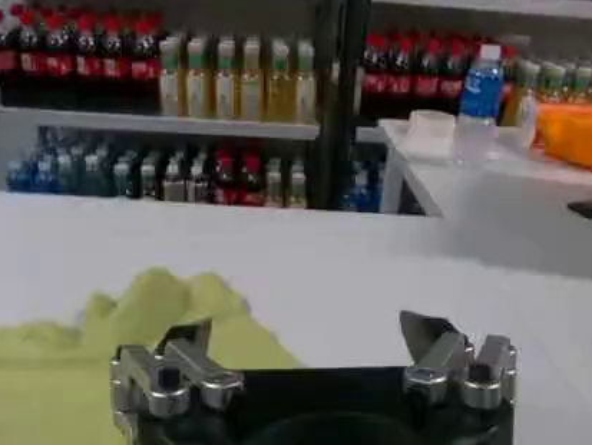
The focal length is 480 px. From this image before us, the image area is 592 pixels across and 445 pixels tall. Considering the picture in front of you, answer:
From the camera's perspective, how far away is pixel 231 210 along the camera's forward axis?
0.616 metres

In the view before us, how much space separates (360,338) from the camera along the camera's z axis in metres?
0.393

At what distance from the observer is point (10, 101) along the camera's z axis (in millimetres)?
1279

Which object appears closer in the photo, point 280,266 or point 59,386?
point 59,386

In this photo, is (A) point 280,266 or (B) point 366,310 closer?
(B) point 366,310

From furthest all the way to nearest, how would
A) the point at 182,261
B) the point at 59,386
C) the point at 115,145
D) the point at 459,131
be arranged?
the point at 115,145 → the point at 459,131 → the point at 182,261 → the point at 59,386

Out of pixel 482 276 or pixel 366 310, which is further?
pixel 482 276

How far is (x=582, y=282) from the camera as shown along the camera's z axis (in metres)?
0.505

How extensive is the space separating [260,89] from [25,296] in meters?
0.962

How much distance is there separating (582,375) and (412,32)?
3.990 ft

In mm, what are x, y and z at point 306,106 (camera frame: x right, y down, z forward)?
(27, -312, 1293)

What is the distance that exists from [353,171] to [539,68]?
0.591 meters

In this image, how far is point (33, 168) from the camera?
135.9 centimetres

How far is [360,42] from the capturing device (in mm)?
1124

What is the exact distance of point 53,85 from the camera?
4.159 feet

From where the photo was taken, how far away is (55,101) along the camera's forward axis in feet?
4.195

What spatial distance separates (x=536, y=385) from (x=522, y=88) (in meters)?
1.159

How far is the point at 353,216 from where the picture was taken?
62.0 centimetres

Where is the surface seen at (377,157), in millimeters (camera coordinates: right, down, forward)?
(250, -199, 1457)

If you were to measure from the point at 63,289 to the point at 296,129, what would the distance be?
3.099 feet

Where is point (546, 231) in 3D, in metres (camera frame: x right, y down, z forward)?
(0.331, 0.012, 0.621)

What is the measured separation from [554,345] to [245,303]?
268mm

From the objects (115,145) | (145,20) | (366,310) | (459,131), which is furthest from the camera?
(115,145)
